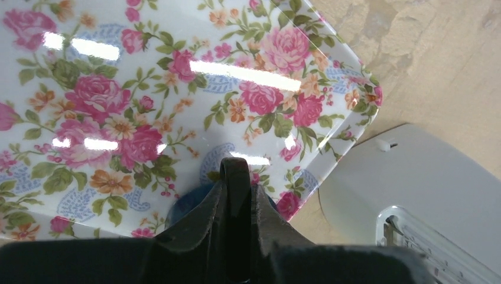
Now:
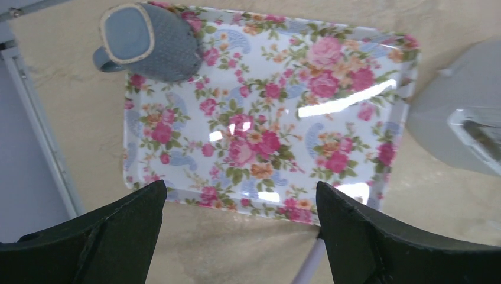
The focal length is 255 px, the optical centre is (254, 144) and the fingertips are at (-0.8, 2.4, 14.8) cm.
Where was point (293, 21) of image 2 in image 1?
out of view
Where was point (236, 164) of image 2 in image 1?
[64, 162]
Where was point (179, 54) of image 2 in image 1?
out of view
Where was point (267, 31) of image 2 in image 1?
out of view
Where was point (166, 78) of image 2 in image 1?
out of view
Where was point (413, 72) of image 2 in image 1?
[360, 130]
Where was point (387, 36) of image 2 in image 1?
[360, 75]
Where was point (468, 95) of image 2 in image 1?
[401, 189]
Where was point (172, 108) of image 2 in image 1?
out of view
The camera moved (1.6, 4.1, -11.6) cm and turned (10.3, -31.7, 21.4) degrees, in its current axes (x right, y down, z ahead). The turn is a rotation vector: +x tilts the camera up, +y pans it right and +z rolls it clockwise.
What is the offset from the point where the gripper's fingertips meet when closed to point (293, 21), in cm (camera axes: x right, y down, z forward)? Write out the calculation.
Match in image 1: out of view, so can't triangulate
Depth by eye ≈ 24.7 cm
Right of the camera = (x - centre x) · depth / focal length = (293 - 254) · 24.7 / 255 = 3.8 cm
Down from the camera = (y - centre y) · depth / focal length = (21 - 144) · 24.7 / 255 = -11.9 cm
From the fingertips = (right, down, depth) - fingertips = (3.8, -11.9, 24.7) - (-0.8, 2.4, 14.8) = (4.6, -14.3, 9.9) cm
If I closed now, would that point be between the fingertips? no
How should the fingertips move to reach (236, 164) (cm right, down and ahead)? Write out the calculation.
Match in image 1: (64, 162)
Lens distortion: small
With the camera's turn undone = (64, 162) rotated by (-10.3, 31.7, -21.4) degrees = (249, 236)
Shift in y = 236 - 164 = 72 px
Pixels from centre = 236 - 144 = 92 px
Depth = (focal length · move down - pixels from centre · move ahead) / shift = (255 · 4.1 - 92 · (-11.6)) / 72 = (1045.5 - (-1067.2)) / 72 = 2112.7 / 72 = 29.3 cm
Right of the camera = (x - centre x) · depth / focal length = (236 - 254) · 29.3 / 255 = -2.1 cm
Down from the camera = (y - centre y) · depth / focal length = (164 - 144) · 29.3 / 255 = 2.3 cm
From the fingertips = (right, down, depth) - fingertips = (-2.1, 2.3, 29.3) - (-0.8, 2.4, 14.8) = (-1.3, -0.1, 14.5) cm
If I closed now, would that point be between the fingertips? no
